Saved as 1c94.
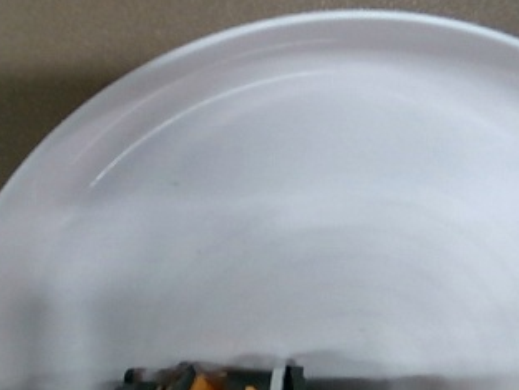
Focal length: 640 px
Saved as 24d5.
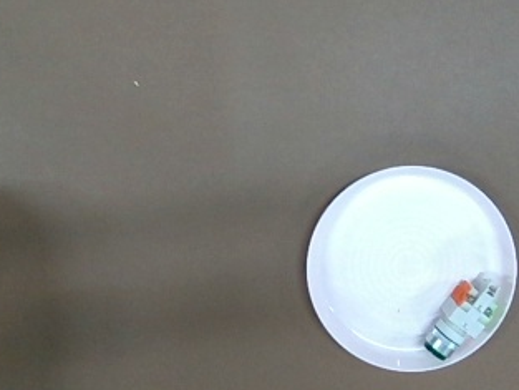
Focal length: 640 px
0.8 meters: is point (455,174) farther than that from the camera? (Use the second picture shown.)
No.
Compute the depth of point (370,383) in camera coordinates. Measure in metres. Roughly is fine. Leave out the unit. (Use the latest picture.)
0.59
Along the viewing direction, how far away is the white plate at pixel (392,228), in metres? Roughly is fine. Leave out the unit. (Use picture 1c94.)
0.15
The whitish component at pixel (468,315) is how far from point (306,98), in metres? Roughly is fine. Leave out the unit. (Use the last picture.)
0.24
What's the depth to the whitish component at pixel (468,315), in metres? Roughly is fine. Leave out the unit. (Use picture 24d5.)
0.54
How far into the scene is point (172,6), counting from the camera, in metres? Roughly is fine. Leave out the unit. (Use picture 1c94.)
0.14
